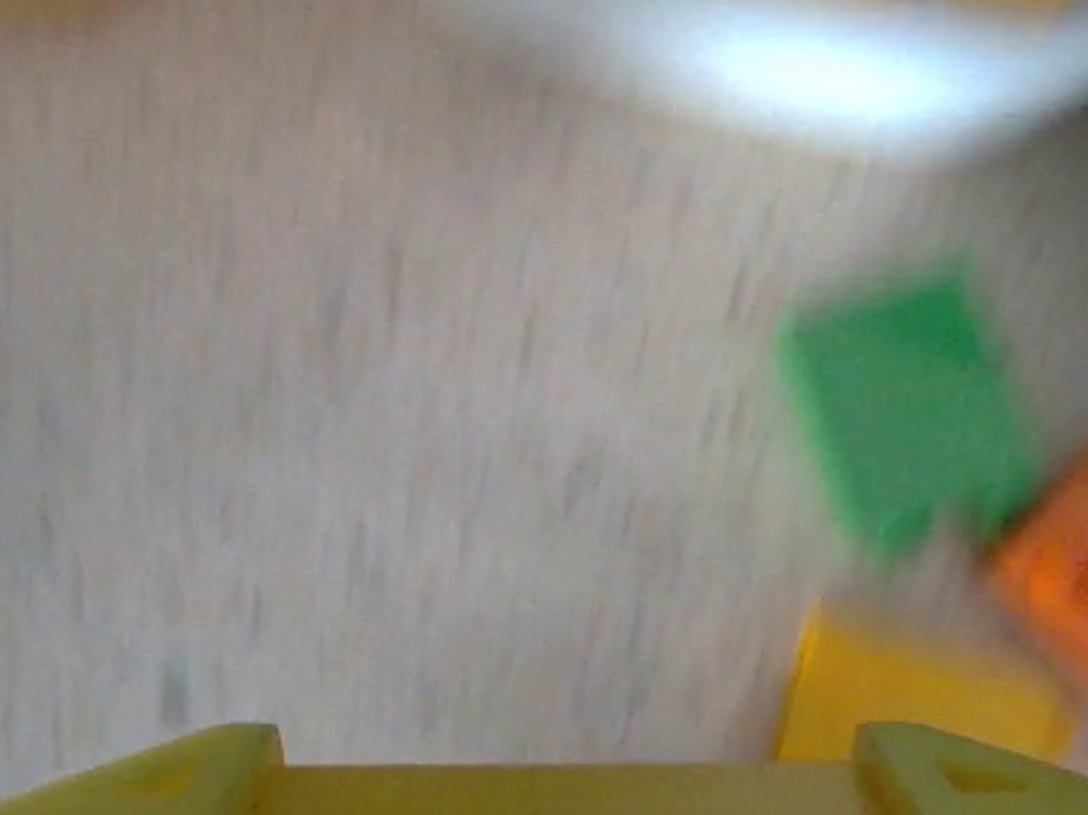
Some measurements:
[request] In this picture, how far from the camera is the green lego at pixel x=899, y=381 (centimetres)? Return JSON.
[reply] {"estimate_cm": 17.9}
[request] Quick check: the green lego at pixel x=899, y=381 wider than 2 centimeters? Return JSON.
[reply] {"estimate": true}
